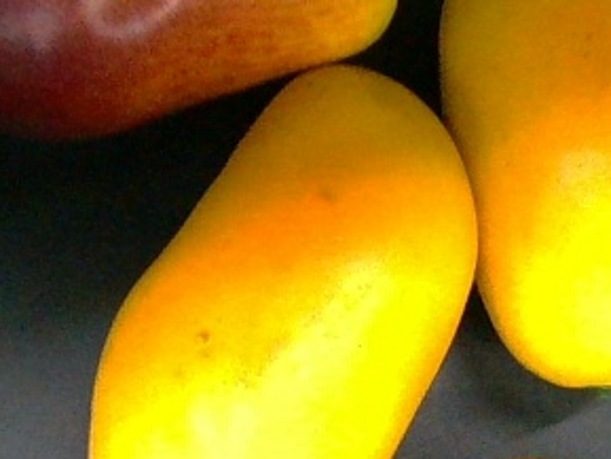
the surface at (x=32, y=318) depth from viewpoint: 194 mm.
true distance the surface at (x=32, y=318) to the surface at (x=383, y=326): 90 mm.
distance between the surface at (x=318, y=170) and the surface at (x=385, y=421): 47 mm.
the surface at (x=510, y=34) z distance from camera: 175 mm.
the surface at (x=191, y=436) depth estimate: 138 mm.
